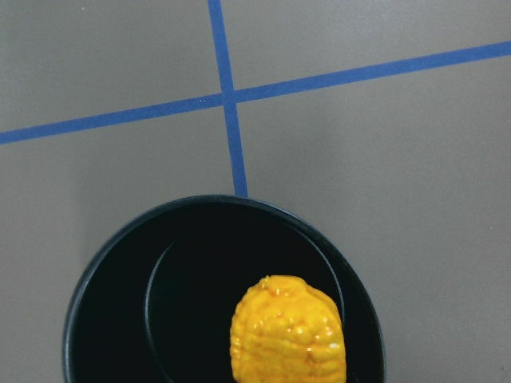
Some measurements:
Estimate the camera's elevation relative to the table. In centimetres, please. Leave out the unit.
28.1
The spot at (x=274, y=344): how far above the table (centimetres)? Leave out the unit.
11.2
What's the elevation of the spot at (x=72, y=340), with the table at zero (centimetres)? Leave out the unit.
9.1
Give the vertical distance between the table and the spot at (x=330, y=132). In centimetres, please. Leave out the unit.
0.0
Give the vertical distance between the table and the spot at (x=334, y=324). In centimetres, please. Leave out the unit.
10.5
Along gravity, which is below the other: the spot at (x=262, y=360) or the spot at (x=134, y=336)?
spot at (x=134, y=336)
